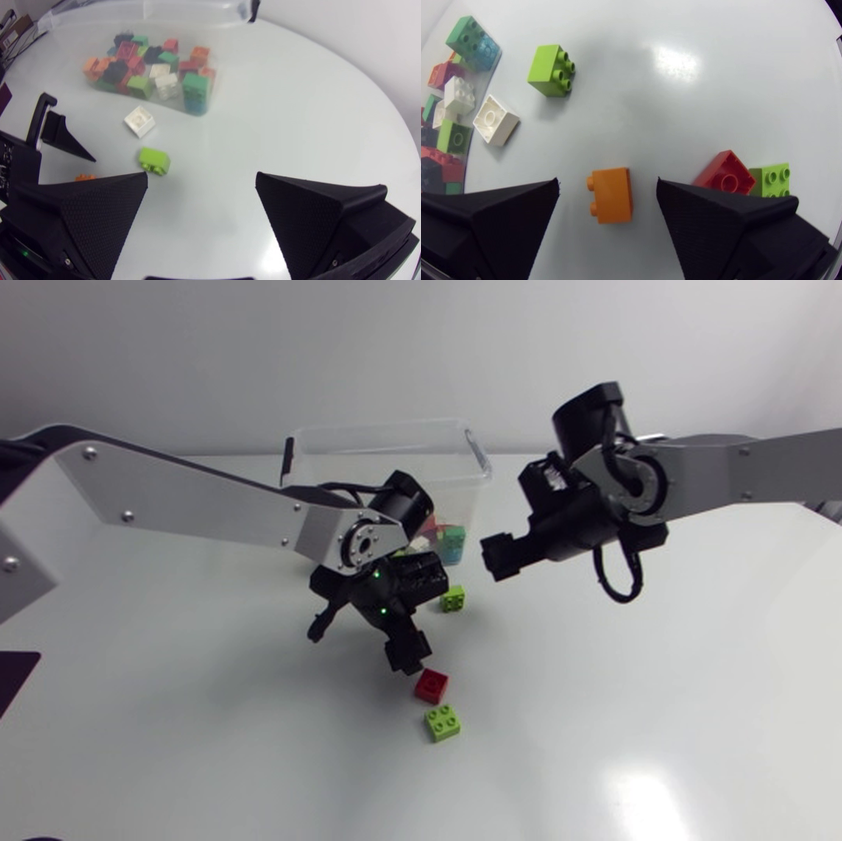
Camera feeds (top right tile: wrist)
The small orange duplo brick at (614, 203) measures 2.0 cm across.
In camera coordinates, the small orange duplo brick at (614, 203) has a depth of 9.9 cm.
